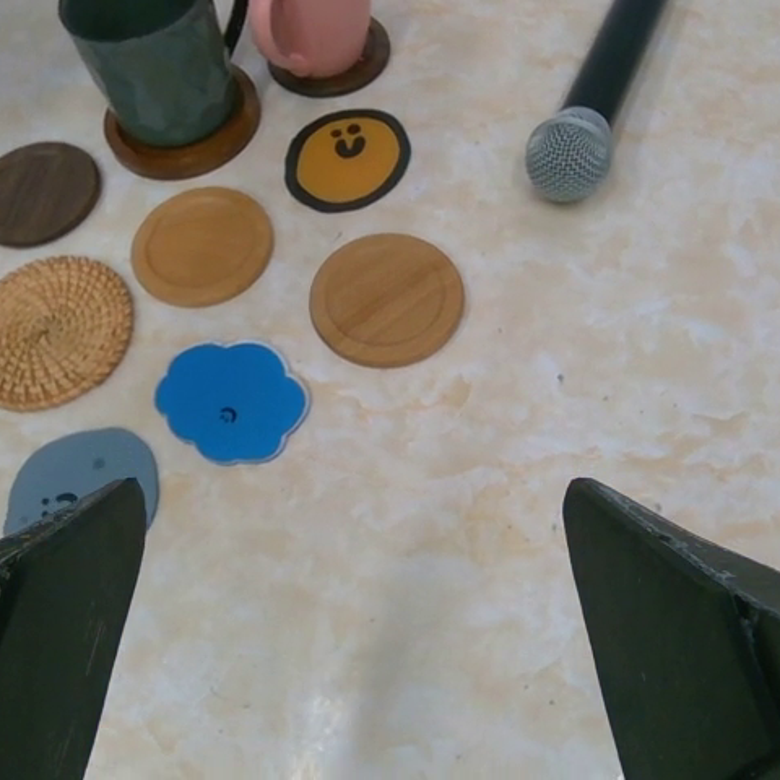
what depth is the pink cup seen at [307, 31] at
I'd estimate 44.9 cm.
Which one is closer up, the dark green cup seen at [150, 41] or the black-and-orange coaster seen at [350, 150]?
The dark green cup.
In this picture, how far from the camera is the brown coaster seen at [49, 324]?
The camera is 42.4 cm from the brown coaster seen at [49, 324].
how wide would u say the black-and-orange coaster seen at [350, 150] is
Close to 8.2 cm.
